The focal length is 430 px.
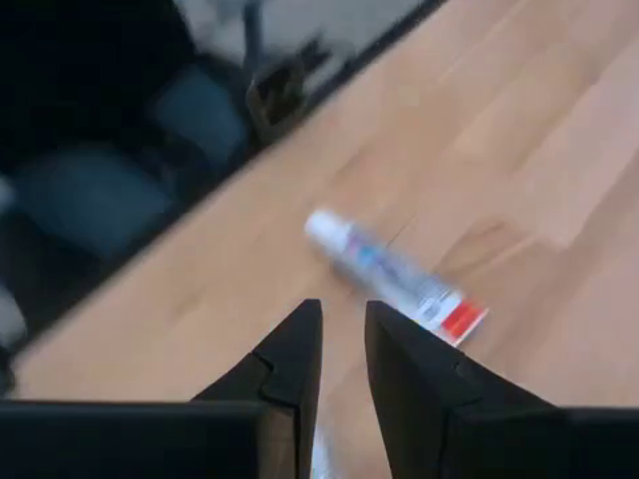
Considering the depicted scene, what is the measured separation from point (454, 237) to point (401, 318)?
157mm

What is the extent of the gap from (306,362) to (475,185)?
0.216 meters

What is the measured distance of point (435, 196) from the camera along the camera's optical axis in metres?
0.258

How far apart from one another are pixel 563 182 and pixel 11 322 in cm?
33.9

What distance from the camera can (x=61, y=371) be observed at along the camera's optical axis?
0.230 m

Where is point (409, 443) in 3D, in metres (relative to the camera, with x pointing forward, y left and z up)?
(0.073, -0.015, -0.035)

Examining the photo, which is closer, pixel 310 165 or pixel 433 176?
pixel 433 176

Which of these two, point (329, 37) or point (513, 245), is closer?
point (513, 245)

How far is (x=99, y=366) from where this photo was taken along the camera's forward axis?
22.8cm

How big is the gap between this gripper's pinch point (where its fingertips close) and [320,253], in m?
0.139

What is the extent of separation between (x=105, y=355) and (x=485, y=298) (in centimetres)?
20.2

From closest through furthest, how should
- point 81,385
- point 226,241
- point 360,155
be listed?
point 81,385
point 226,241
point 360,155

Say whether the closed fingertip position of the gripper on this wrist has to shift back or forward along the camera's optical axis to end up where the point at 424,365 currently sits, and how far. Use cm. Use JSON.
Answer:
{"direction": "back", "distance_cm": 3.8}

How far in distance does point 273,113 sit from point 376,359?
9.22 inches

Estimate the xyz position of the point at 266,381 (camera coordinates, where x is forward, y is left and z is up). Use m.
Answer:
(0.064, 0.008, -0.021)

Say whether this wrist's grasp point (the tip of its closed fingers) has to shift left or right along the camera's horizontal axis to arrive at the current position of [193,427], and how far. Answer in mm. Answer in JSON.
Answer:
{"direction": "left", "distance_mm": 18}

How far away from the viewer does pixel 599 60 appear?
0.305m

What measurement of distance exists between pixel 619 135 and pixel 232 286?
24.7cm

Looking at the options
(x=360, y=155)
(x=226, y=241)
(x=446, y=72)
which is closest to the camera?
(x=226, y=241)

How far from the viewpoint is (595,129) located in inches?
10.57

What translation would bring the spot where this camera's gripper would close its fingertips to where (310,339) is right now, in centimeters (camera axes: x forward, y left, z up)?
(-2.9, 1.0, 0.1)

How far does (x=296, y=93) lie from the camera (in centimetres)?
30.0

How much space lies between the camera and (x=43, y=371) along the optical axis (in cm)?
23.2

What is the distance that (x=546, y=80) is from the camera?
0.302m

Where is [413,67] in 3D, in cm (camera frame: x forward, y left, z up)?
(33.7, -7.3, 13.4)

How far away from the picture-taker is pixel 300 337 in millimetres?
81

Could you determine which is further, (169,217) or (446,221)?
(169,217)
